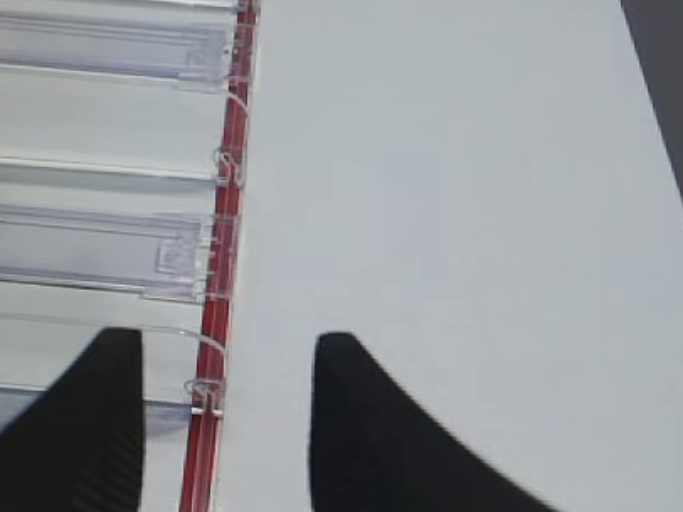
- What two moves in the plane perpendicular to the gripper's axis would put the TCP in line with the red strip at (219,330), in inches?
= left by 0.2; down by 3.7
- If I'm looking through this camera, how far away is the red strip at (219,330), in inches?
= 12.4
